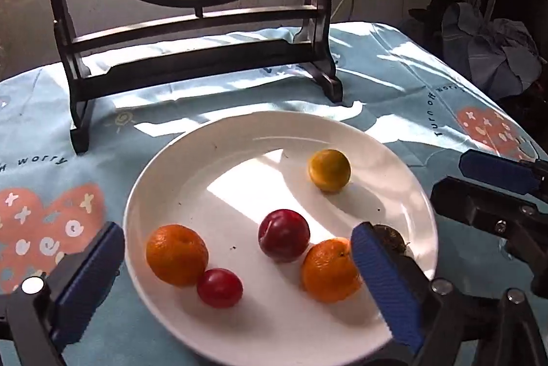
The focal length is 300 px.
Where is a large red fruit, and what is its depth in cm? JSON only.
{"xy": [283, 232], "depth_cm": 20.0}
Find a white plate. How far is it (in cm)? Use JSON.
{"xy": [216, 182], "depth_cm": 28.3}
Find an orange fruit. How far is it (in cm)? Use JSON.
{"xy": [175, 252], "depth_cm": 18.6}
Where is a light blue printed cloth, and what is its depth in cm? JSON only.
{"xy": [45, 210], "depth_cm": 24.6}
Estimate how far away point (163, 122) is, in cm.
34.9
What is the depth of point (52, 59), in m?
0.861
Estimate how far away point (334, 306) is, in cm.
18.5
